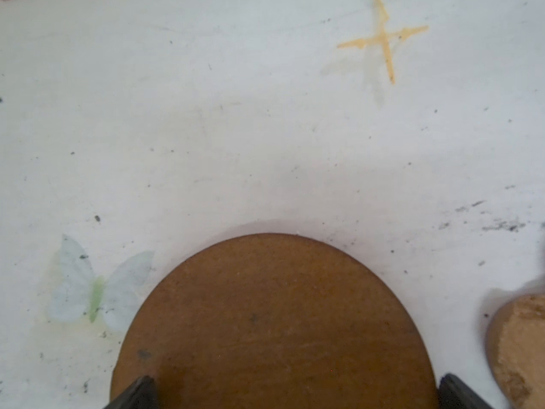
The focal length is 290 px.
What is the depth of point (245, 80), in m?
0.12
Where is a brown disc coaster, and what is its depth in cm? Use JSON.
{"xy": [275, 315], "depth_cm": 9.1}
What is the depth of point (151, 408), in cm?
9.2
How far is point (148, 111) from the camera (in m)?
0.12
